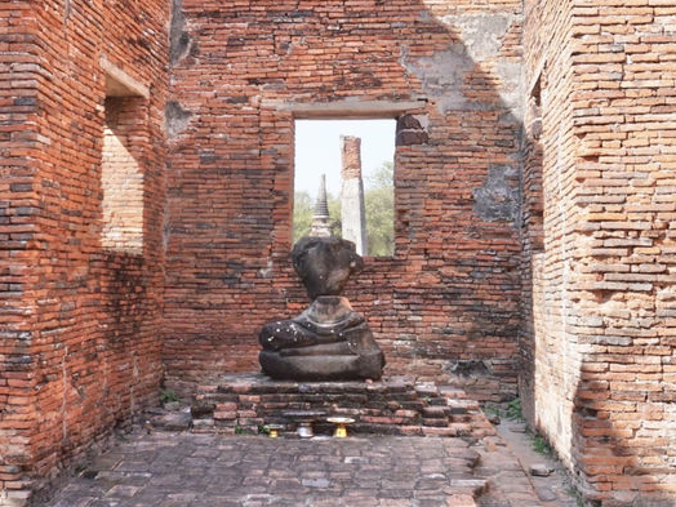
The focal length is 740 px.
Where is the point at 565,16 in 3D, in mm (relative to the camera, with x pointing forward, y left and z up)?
(6050, -1854, 1934)

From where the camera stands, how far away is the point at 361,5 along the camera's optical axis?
8937 millimetres

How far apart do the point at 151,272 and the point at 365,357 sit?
278 centimetres

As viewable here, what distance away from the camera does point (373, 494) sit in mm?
5241

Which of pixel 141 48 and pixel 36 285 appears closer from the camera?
pixel 36 285

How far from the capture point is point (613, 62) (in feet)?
18.6

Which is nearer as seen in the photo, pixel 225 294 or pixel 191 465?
pixel 191 465

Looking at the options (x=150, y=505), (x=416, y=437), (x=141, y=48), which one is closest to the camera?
(x=150, y=505)

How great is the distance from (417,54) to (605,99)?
360 cm

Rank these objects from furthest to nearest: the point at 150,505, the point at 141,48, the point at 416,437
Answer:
the point at 141,48, the point at 416,437, the point at 150,505

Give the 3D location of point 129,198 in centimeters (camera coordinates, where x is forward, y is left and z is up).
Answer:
(824, 232, 62)

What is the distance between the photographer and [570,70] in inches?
227

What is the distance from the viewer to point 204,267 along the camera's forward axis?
890 centimetres

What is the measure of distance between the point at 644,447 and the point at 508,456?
1233mm

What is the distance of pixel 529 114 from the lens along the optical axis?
8458mm

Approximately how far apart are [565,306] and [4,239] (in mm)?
4446

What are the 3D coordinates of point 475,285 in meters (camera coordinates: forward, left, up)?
(8.78, -1.62, -0.38)

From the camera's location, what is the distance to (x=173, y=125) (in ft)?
29.5

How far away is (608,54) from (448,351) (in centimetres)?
413

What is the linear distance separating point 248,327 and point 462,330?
8.33 feet

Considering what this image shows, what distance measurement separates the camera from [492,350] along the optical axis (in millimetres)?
8723

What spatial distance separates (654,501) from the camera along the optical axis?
5443mm

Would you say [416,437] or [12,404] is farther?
[416,437]
